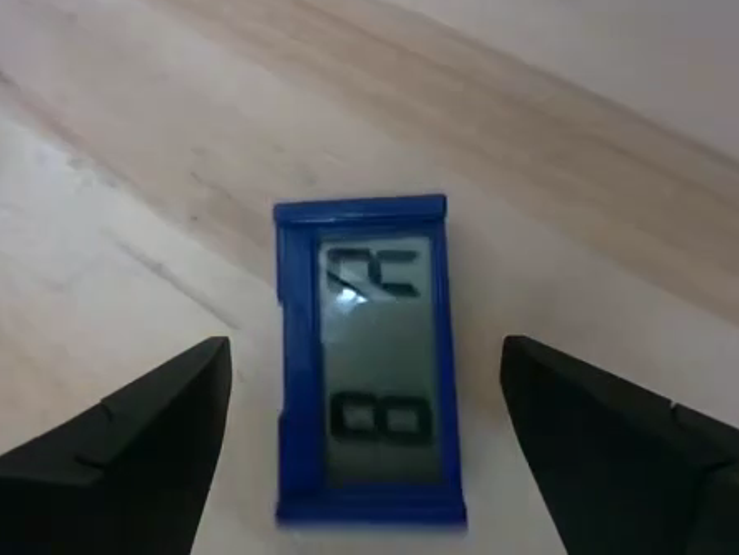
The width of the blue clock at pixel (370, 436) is 3.0cm.
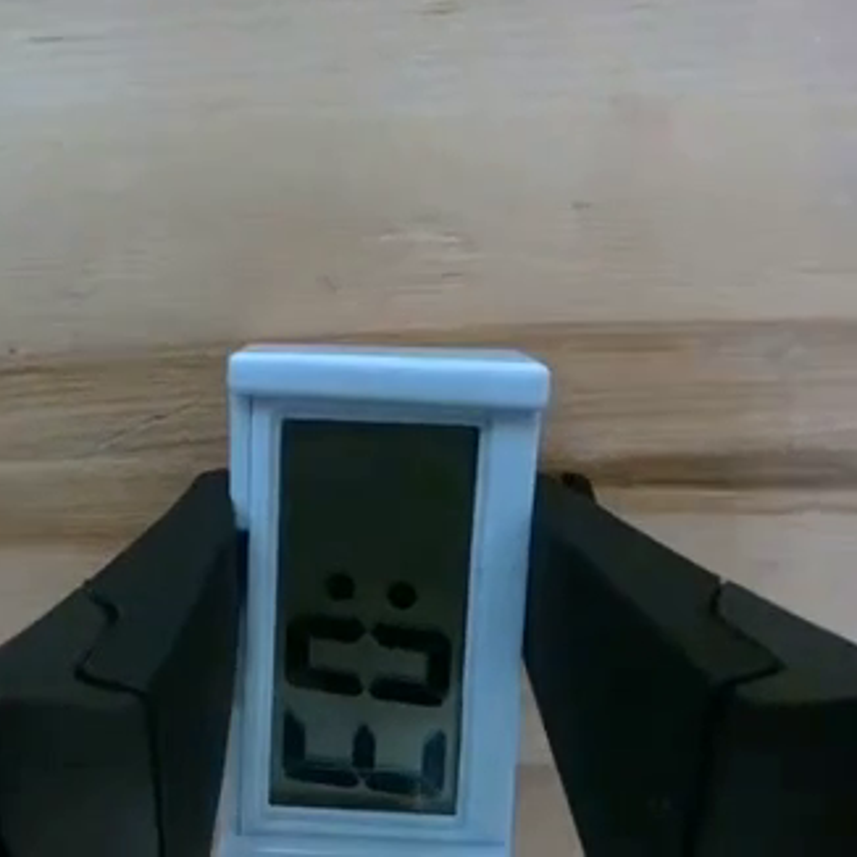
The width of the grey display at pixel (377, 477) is 2.0cm.
